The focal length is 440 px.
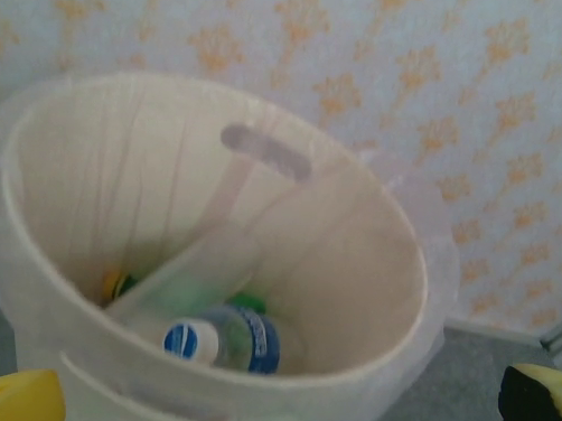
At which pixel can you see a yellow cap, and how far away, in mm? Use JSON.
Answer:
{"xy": [112, 282], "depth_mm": 443}

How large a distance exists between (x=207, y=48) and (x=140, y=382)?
14.41 inches

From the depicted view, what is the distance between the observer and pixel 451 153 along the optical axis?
0.567 metres

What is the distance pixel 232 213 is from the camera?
0.435 m

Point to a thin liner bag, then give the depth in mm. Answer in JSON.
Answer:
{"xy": [432, 292], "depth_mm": 266}

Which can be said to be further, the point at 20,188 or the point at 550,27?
the point at 550,27

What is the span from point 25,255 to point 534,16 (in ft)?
1.695

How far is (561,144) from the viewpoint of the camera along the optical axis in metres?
0.571

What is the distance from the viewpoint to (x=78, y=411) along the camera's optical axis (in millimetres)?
228

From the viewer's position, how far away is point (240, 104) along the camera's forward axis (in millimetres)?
375

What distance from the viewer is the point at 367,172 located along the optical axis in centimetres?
35.6

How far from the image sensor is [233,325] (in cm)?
30.3

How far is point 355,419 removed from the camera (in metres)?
0.237

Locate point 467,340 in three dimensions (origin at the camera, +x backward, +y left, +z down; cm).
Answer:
(-73.3, -31.3, 21.9)

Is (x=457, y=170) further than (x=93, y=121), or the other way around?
(x=457, y=170)

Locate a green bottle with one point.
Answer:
(249, 301)

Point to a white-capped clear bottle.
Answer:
(227, 343)

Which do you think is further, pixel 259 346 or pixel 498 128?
pixel 498 128

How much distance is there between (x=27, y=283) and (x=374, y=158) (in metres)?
0.266

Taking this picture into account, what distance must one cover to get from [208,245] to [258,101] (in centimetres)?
13.6

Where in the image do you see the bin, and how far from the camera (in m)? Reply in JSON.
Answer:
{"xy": [393, 236], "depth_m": 0.325}

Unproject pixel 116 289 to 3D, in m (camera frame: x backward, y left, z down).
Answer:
(-0.445, 0.168, 0.081)
